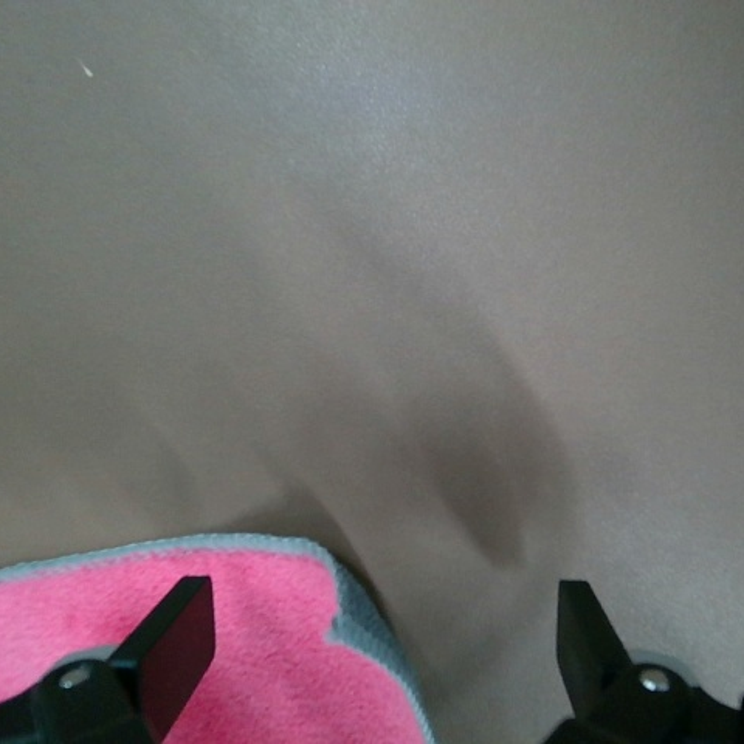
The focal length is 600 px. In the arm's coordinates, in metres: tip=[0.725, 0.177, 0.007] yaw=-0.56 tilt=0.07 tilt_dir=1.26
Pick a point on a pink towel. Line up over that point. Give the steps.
Pink towel: at (241, 659)
Where the gripper would land: (393, 587)
Error right in the image ≈ -0.044 m
Error up in the image ≈ -0.020 m
Image right, in the arm's axes = (cos(yaw), sin(yaw)) = (cos(-0.56), sin(-0.56)) = (0.847, -0.531)
Image up, in the arm's axes = (-sin(yaw), cos(yaw)) = (0.531, 0.847)
Move = error right × image right + error up × image up = -0.044 × (0.847, -0.531) + (-0.020) × (0.531, 0.847) = (-0.048, 0.006) m
Target = tip + move = (0.725, 0.177) + (-0.048, 0.006) = (0.677, 0.183) m
Length of the move = √((-0.048)² + 0.006²) = 0.048 m
Lined up to begin with (within 0.02 m)? 0.048 ≥ 0.02, so no
